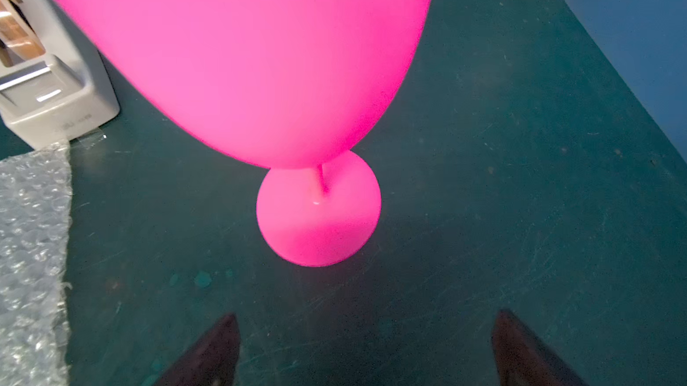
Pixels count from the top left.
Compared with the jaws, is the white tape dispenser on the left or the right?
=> left
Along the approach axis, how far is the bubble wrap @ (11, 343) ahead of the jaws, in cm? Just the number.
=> 2.7
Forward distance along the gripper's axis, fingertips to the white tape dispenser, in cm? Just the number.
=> 11.5
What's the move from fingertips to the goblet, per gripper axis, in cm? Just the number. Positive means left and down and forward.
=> +1.8, -8.7, -0.7
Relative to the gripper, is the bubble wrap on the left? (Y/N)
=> Y
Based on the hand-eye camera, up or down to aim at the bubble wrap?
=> down
